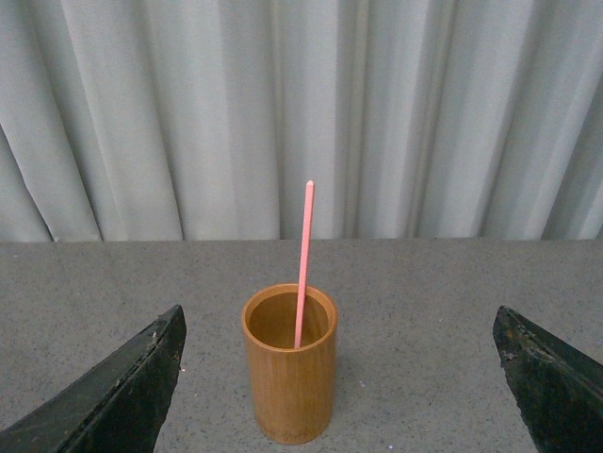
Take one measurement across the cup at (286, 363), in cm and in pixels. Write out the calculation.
True span ≈ 7.3 cm
Endpoints: (248, 363), (334, 363)
Apparent span = 334 − 248 = 86 px
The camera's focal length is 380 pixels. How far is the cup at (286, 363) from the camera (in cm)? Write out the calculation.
Depth = focal length × true span / apparent span = 380 × 7.3 / 86 = 32.3 cm
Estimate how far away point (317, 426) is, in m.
0.344
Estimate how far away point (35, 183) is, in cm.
58.0
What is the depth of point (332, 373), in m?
0.326
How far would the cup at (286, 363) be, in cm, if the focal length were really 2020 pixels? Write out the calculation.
Depth = focal length × true span / apparent span = 2020 × 7.3 / 86 = 171.5 cm
